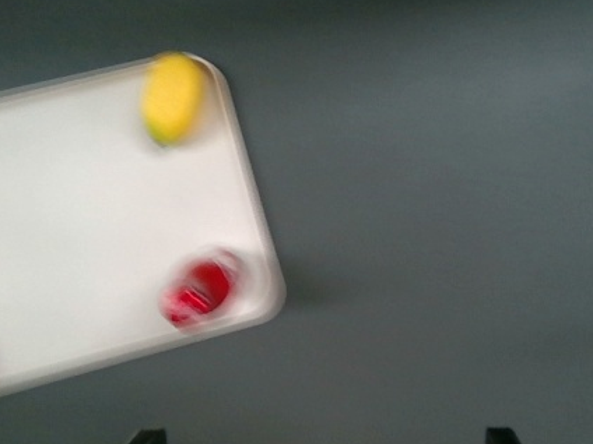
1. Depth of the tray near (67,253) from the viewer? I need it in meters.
It's roughly 0.565 m from the lens.
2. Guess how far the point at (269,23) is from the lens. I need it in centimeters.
I'd say 54.7 cm.
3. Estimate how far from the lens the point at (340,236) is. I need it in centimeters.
Approximately 55.6 cm.
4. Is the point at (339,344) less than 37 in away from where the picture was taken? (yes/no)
yes
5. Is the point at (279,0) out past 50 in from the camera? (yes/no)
no
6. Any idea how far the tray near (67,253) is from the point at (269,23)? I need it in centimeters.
My estimate is 30.5 cm.
